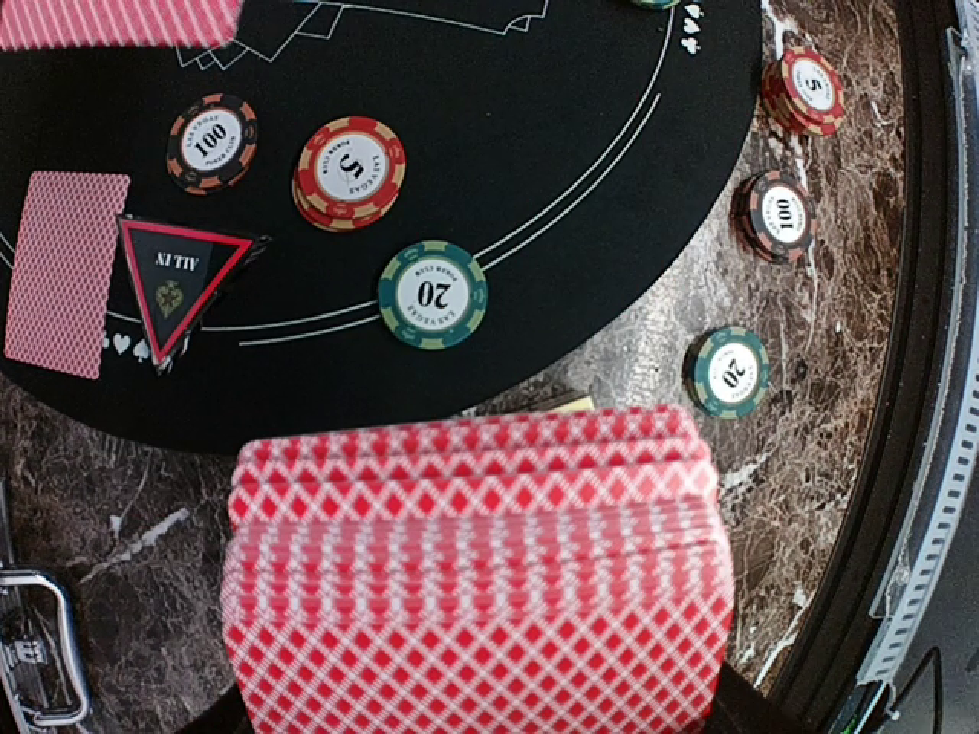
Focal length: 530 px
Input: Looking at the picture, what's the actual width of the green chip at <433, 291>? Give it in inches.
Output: 1.5 in
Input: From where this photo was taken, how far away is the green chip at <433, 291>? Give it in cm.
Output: 18.9 cm
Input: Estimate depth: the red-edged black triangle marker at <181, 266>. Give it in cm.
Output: 17.5 cm
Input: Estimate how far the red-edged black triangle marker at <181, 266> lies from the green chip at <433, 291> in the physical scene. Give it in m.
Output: 0.098 m
